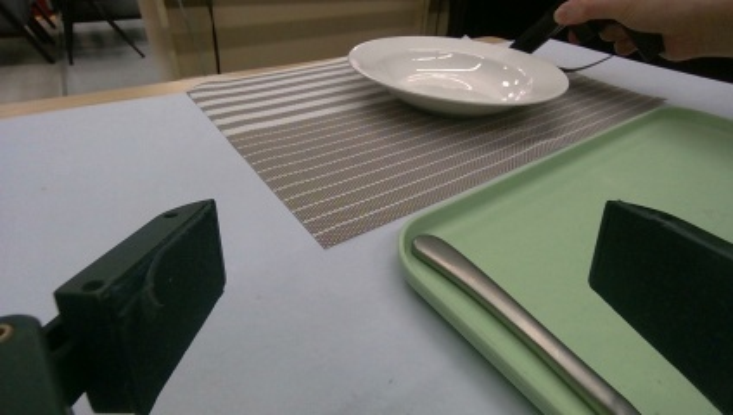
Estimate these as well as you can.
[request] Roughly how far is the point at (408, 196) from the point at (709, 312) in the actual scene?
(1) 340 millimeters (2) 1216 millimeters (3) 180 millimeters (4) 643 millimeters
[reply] (3)
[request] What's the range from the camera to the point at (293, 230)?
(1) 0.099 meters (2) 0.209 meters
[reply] (2)
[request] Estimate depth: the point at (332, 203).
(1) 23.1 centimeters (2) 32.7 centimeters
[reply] (1)
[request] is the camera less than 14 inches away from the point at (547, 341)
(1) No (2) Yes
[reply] (2)
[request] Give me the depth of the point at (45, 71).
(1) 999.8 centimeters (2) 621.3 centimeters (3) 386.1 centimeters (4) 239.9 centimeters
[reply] (4)
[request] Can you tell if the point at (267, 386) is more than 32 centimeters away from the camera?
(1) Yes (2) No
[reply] (2)
